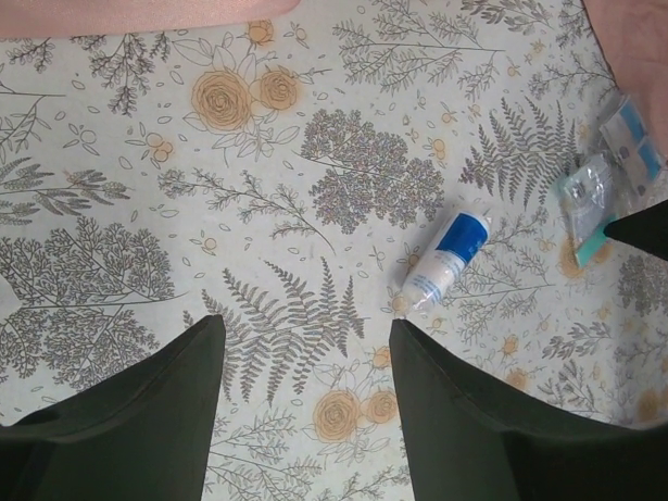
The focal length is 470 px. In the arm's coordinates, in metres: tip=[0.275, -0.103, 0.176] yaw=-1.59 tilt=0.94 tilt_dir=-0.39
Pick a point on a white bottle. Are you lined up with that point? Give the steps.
White bottle: at (461, 238)
Spot straight below the gripper: (194, 288)
Gap right in the picture ≈ 0.194 m
Gap up in the picture ≈ 0.036 m
Picture right, in the arm's axes = (cos(yaw), sin(yaw)) = (cos(-1.59), sin(-1.59)) = (-0.019, -1.000)
Picture up, in the arm's axes = (-sin(yaw), cos(yaw)) = (1.000, -0.019)
Move = gap right × picture right + gap up × picture up = 0.194 × (-0.019, -1.000) + 0.036 × (1.000, -0.019) = (0.032, -0.195) m
New position = tip + move = (0.275, -0.103) + (0.032, -0.195) = (0.307, -0.298) m
Length of the move = √(0.032² + (-0.195)²) = 0.198 m
Lined up (within 0.02 m)? 0.198 ≥ 0.02, so no
